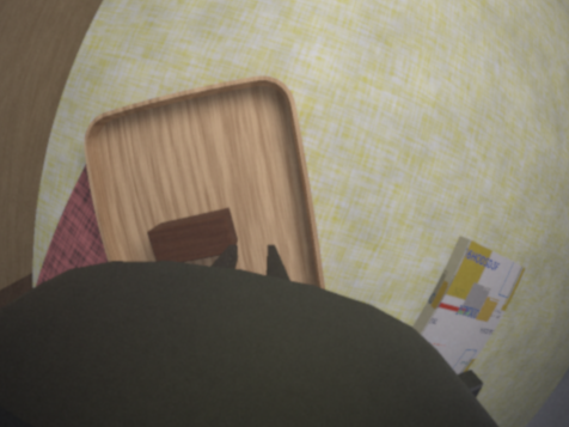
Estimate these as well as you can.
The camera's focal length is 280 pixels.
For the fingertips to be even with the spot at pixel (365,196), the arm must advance 8.4 centimetres.
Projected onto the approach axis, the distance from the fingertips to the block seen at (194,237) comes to 4.0 centimetres.
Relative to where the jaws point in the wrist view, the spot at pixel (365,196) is 1.6 centimetres up.
